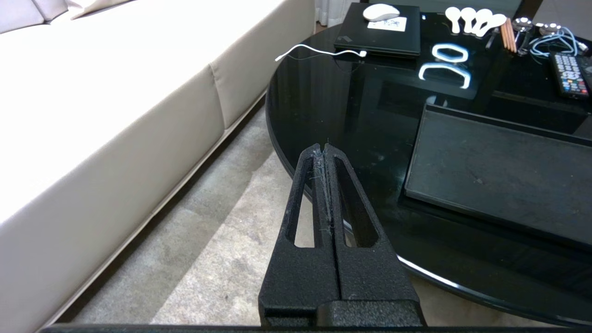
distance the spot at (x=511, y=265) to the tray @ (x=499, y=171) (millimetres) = 169
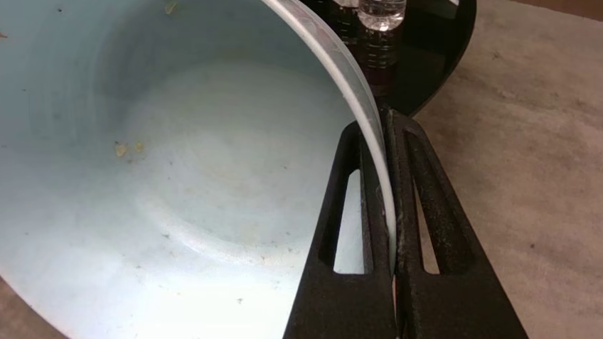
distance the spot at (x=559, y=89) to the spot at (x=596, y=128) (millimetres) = 154
